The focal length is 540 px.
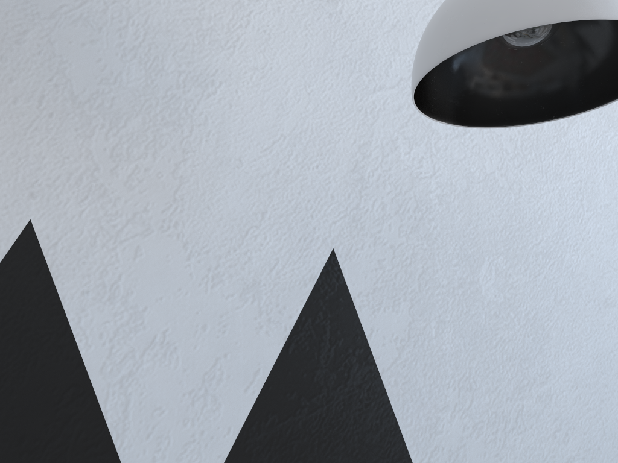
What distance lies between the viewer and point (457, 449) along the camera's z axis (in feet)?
2.11

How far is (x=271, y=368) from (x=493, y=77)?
1.26 ft

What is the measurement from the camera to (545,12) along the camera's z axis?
0.36 metres

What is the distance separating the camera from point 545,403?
694 millimetres

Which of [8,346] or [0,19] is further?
[0,19]

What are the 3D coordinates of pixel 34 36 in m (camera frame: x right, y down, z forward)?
(-0.28, -0.21, 0.55)

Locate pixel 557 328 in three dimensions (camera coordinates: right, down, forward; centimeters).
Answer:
(33, 12, 72)

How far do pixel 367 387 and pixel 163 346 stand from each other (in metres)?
0.23

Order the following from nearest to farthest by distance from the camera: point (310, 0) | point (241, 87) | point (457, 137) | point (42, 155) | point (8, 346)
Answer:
1. point (8, 346)
2. point (42, 155)
3. point (241, 87)
4. point (310, 0)
5. point (457, 137)

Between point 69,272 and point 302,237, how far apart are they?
0.25 metres

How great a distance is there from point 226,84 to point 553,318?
52 cm

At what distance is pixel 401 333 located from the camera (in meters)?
0.64

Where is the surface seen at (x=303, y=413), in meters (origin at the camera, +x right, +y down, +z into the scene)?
(-0.01, 0.19, 0.59)

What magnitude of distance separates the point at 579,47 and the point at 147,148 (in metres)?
0.44

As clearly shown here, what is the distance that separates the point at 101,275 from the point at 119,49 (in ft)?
0.80

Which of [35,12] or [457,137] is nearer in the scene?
[35,12]

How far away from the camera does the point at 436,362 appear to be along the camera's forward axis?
2.13ft

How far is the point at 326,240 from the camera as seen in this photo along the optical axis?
0.62 meters

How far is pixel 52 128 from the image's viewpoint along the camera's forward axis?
0.54 metres

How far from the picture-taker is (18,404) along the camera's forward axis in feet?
1.64

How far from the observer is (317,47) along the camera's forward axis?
2.16 feet

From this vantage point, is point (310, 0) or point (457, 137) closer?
point (310, 0)

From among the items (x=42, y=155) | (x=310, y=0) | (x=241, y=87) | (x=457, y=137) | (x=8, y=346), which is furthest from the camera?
(x=457, y=137)
